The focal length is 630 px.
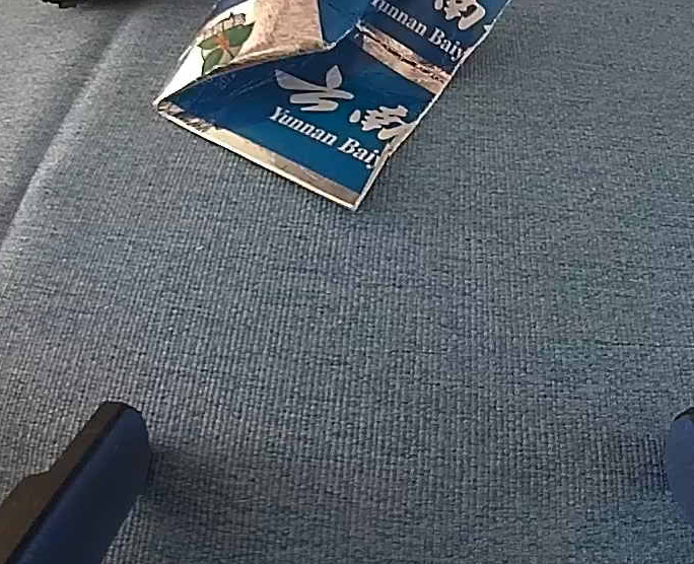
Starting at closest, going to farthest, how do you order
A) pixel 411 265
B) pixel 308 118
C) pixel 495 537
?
pixel 495 537 → pixel 411 265 → pixel 308 118

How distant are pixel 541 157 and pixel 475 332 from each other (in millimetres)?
53

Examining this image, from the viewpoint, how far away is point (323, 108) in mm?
159

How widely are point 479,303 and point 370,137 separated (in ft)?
0.167

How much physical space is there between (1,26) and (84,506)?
0.205 meters

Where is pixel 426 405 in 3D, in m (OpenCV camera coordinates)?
(0.015, 0.024, 0.119)

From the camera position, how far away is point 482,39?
161 millimetres

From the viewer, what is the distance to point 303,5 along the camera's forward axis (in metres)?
0.149

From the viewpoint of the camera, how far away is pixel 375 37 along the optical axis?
0.537ft

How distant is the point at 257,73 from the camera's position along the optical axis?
16.2cm

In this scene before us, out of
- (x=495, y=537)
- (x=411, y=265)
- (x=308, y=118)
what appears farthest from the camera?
(x=308, y=118)

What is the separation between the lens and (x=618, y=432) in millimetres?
111

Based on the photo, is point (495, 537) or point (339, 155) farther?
point (339, 155)

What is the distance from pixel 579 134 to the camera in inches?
6.00

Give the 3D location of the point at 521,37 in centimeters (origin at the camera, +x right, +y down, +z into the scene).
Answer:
(5.3, -7.5, 17.6)

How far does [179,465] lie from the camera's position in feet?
0.379

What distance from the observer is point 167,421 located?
0.395 feet

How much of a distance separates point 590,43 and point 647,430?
12.3cm

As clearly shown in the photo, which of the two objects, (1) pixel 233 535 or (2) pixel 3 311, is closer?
(1) pixel 233 535

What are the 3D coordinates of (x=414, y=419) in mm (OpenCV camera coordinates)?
(13, 26, 117)

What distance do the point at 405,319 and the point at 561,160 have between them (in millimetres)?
60

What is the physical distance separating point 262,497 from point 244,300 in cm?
4.3

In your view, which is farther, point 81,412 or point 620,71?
point 620,71
